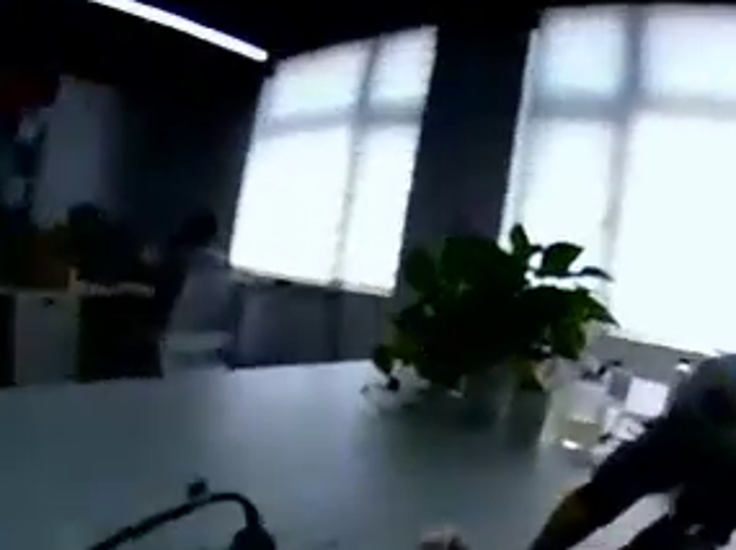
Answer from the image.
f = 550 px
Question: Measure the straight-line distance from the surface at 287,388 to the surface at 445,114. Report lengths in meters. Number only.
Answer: 2.474

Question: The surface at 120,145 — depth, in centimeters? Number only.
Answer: 476.0

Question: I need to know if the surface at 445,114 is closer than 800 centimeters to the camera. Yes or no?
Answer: yes

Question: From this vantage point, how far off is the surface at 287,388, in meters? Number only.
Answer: 1.020

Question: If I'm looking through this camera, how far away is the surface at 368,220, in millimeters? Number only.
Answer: 3458

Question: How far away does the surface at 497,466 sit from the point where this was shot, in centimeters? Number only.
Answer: 69.2

